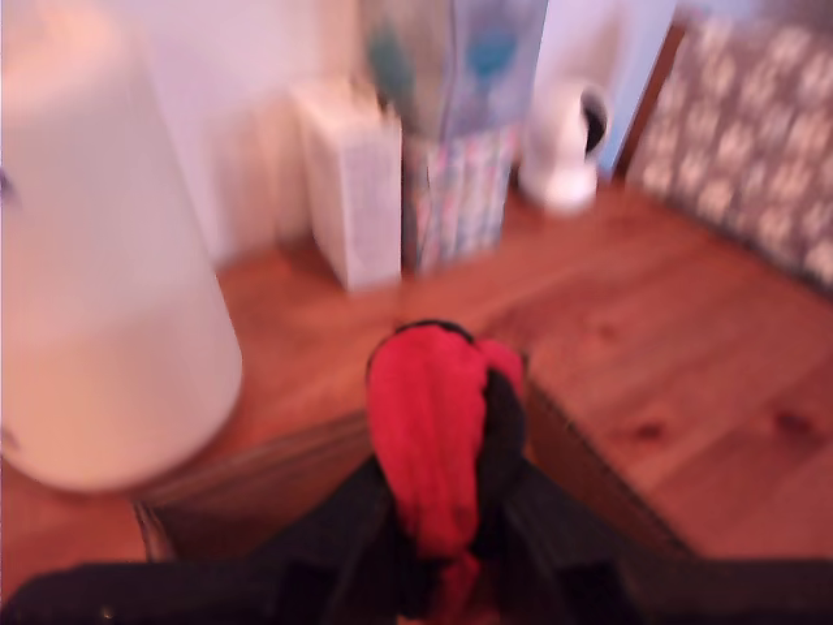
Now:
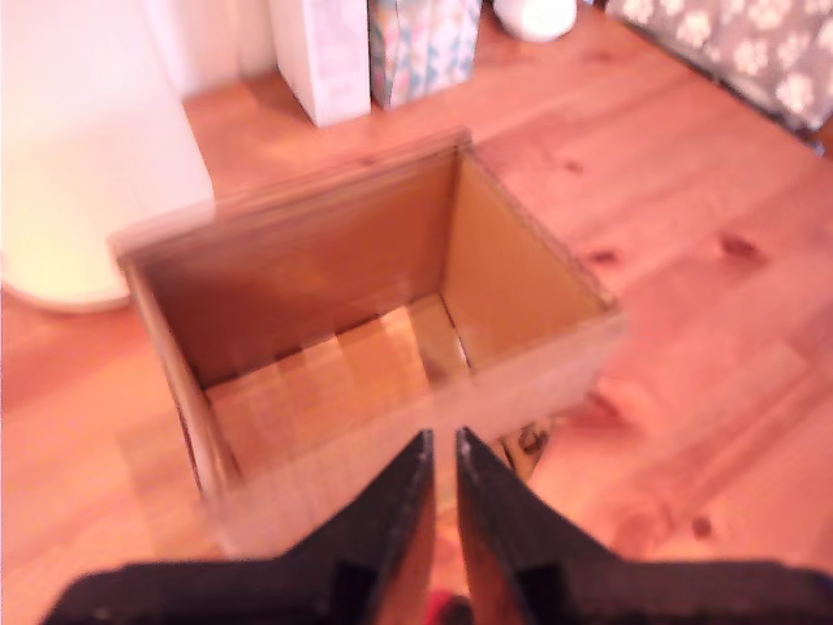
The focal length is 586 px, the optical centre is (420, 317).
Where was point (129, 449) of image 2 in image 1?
hidden
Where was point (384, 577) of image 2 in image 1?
on the gripper
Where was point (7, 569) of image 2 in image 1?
out of view
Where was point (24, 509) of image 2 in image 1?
out of view
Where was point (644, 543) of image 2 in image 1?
out of view
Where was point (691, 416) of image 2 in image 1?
hidden
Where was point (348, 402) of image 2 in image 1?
hidden
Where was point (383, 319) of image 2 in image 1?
hidden
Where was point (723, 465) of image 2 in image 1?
out of view
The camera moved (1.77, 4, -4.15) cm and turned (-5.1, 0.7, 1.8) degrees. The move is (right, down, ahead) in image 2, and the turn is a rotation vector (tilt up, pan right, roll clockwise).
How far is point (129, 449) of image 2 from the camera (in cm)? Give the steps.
Same point in image 1: hidden, so can't triangulate
Depth by eye ≈ 34.8 cm
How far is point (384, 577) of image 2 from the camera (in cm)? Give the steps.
Same point in image 1: it moves with the camera, so can't triangulate
Depth by eye ≈ 7.2 cm
